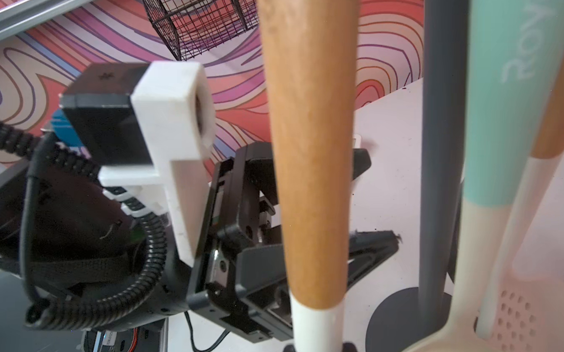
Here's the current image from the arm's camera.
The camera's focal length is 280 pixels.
Q1. Say which is more distant from the camera: the point at (254, 308) or the point at (478, 199).
A1. point at (254, 308)

Q2. The point at (204, 258) or the point at (0, 29): which one is farther away from the camera?
A2. point at (0, 29)

Q3. Tell me the distance from the camera to the point at (473, 51). [millimetres] Digits only.
A3. 64

Q4. In terms of distance to the camera, which is greater: the point at (38, 51) or the point at (342, 194)?
A4. point at (38, 51)

Q5. Based on this photo, what's the distance between the point at (473, 51) and the point at (38, 51) (millimetres)? Digits only.
A5. 680

